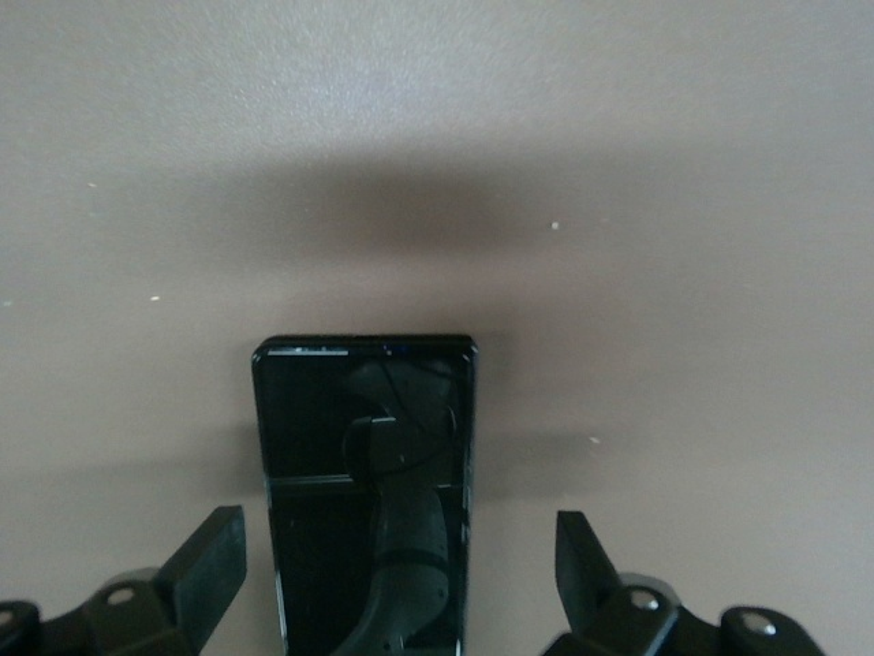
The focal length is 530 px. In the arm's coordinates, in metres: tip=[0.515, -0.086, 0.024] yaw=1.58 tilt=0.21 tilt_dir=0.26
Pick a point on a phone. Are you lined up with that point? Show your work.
Phone: pixel (366, 479)
Spot straight below the gripper: (405, 489)
Offset right in the picture ≈ -0.013 m
Offset up in the picture ≈ 0.005 m
Picture right, in the arm's axes = (cos(yaw), sin(yaw)) = (cos(1.58), sin(1.58)) = (-0.009, 1.000)
Picture up, in the arm's axes = (-sin(yaw), cos(yaw)) = (-1.000, -0.009)
Move = offset right × picture right + offset up × picture up = -0.013 × (-0.009, 1.000) + 0.005 × (-1.000, -0.009) = (-0.005, -0.013) m
Goal = tip + move = (0.515, -0.086) + (-0.005, -0.013) = (0.510, -0.099) m
Length of the move = √((-0.005)² + (-0.013)²) = 0.014 m
Lined up (within 0.02 m)? 0.014 < 0.02, so yes
